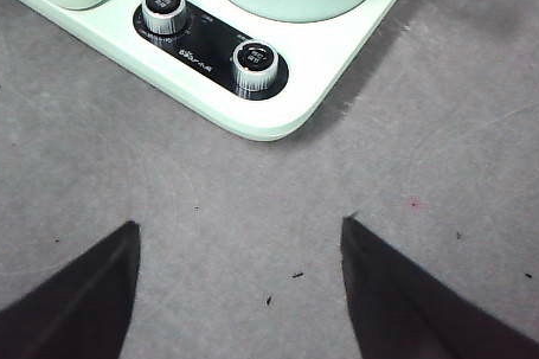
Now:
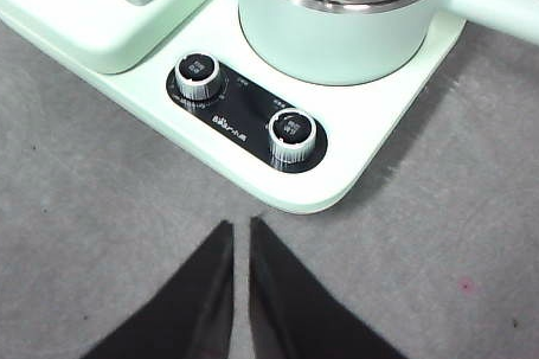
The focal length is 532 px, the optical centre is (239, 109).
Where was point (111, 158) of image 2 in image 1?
[79, 95]
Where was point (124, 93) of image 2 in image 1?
[91, 28]
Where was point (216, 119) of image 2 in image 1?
[182, 52]
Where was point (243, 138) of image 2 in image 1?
[209, 69]
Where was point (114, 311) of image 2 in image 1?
[85, 234]
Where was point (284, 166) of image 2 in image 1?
[248, 94]
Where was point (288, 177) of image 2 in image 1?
[252, 104]
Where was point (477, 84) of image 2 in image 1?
[426, 28]
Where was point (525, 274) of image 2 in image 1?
[467, 193]
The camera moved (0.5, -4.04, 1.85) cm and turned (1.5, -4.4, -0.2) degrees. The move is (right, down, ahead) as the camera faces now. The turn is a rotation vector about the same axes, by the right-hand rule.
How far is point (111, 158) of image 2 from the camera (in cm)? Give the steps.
In image 1: (79, 95)
Lens distortion: small
Corrected for the turn = (79, 95) rotated by (-1.5, 4.4, 0.2) degrees = (123, 109)
Shift in y = 109 − 158 = -49 px
Pixels from centre = 109 − 109 = 0 px
Depth = (focal length × move down − pixels from centre × move ahead) ÷ shift = (532 × (-4.04) − 0 × 1.85) ÷ (-49) = (-2149.28 − 0) ÷ (-49) = -2149.28 ÷ (-49) = 43.9 cm
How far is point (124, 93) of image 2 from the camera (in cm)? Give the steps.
In image 1: (91, 28)
Lens distortion: small
Corrected for the turn = (91, 28) rotated by (-1.5, 4.4, 0.2) degrees = (135, 43)
Shift in y = 43 − 93 = -50 px
Pixels from centre = 43 − 109 = -66 px
Depth = (focal length × move down − pixels from centre × move ahead) ÷ shift = (532 × (-4.04) − (-66) × 1.85) ÷ (-50) = (-2149.28 − (-122.1)) ÷ (-50) = -2027.18 ÷ (-50) = 40.5 cm
